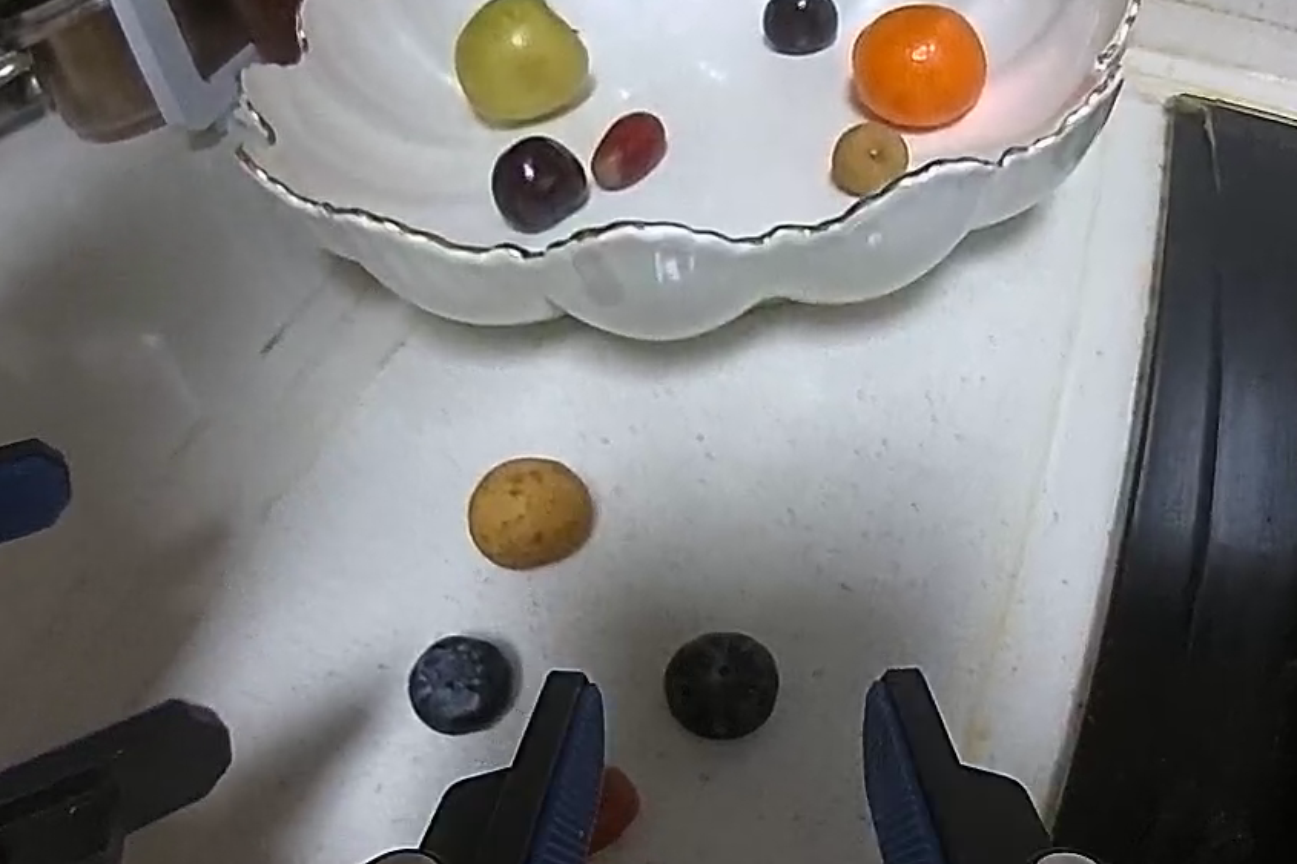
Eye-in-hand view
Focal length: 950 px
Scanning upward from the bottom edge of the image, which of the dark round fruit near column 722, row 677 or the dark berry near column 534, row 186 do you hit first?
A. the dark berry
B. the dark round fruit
B
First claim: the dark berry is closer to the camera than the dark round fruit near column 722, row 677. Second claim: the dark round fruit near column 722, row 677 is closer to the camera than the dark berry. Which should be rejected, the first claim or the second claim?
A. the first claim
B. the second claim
A
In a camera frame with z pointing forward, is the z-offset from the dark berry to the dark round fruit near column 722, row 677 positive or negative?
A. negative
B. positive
A
